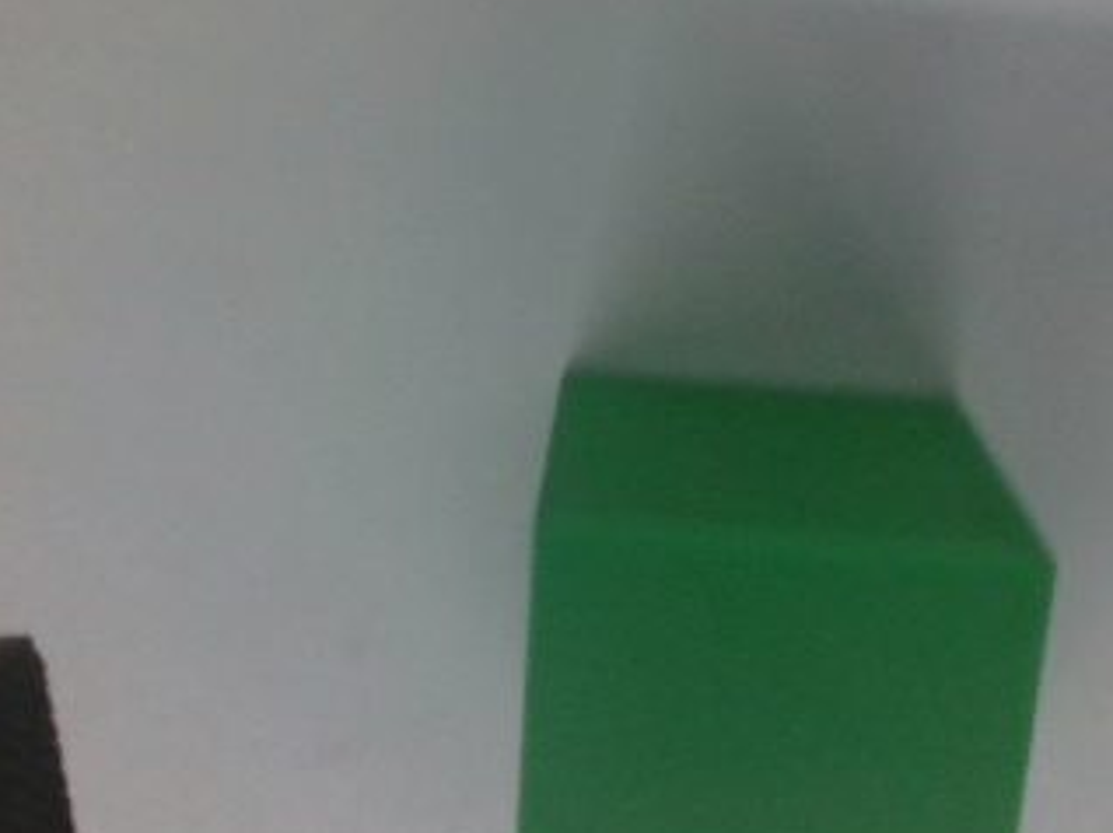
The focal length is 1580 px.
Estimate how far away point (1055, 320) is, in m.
0.19
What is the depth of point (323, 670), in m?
0.20
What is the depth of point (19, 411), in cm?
19.5
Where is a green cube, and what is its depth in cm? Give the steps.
Pixel: (792, 565)
Edge pixels: (531, 667), (1034, 695)
Apparent span = √((1034 − 531)² + (695 − 667)²) = 504 px
Real span ≈ 4.8 cm
Depth = focal length × real span ÷ apparent span = 1580 × 4.8 ÷ 504 = 15.0 cm
